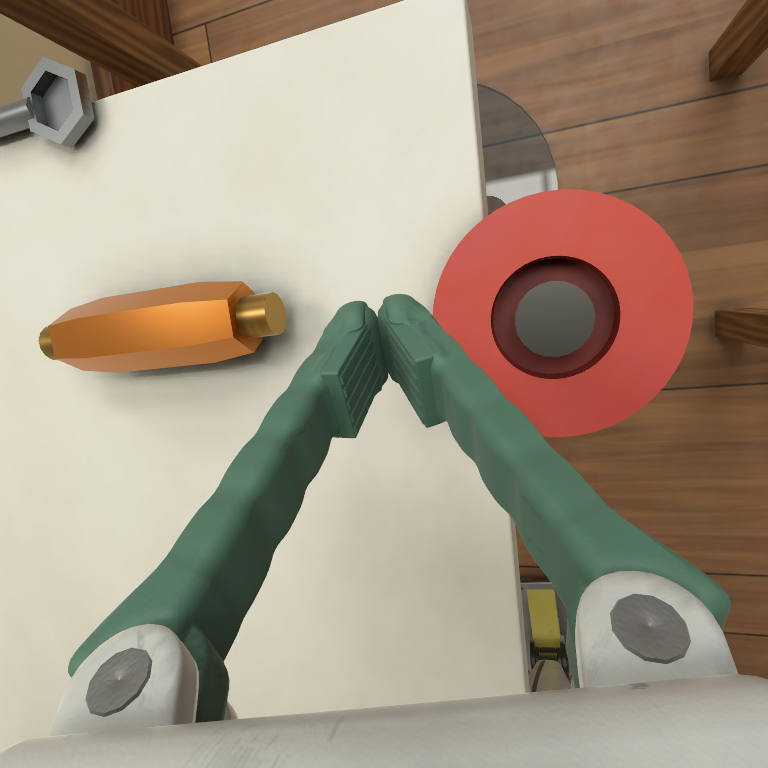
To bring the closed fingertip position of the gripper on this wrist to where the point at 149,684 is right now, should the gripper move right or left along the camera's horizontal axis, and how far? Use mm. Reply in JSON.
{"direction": "left", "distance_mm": 34}

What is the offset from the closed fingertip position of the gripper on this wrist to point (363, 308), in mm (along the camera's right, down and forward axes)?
(-6, -8, -17)

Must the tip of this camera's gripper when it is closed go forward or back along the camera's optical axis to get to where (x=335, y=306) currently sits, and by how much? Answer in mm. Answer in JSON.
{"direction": "forward", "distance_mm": 109}

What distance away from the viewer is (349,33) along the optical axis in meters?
0.26

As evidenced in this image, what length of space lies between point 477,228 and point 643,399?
4.54 inches

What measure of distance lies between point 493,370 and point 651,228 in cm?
9.5

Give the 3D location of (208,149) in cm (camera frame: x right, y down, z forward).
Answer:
(-10.7, -14.2, 29.1)

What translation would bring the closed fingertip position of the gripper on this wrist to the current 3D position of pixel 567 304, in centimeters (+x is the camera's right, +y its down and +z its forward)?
(8.6, -2.0, 4.8)

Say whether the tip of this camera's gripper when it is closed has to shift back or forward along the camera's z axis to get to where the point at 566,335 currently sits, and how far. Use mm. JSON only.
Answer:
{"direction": "forward", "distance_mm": 51}

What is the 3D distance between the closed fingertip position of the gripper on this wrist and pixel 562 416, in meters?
0.12

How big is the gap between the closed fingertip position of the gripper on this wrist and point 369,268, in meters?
0.11

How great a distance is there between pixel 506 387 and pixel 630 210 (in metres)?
0.10

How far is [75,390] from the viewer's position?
35.4 centimetres

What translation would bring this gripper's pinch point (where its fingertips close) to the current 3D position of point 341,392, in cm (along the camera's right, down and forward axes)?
(-1.2, 2.0, -3.6)

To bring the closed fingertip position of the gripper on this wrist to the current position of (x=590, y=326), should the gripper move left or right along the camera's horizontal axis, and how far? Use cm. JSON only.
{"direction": "right", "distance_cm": 9.7}

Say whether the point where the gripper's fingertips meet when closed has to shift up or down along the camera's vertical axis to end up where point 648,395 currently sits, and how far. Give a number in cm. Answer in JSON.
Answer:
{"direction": "down", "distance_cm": 2.3}

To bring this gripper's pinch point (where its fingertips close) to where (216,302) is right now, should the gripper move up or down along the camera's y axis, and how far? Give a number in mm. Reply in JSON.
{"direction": "up", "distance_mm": 27}

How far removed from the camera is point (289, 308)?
0.963ft

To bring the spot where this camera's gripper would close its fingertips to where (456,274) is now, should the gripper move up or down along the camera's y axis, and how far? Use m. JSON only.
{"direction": "up", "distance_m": 0.038}

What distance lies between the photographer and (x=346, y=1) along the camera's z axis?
991 millimetres
